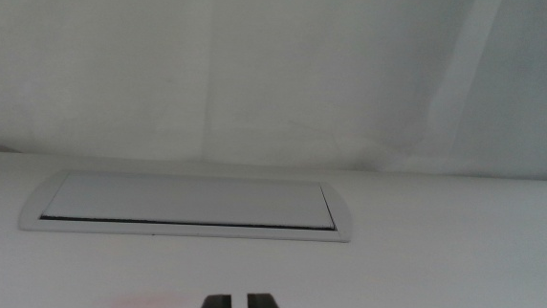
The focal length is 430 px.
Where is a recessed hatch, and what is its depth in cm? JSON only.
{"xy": [86, 201], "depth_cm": 46.2}
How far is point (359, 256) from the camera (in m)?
0.420
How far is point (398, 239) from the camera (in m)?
0.452
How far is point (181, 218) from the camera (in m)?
0.448
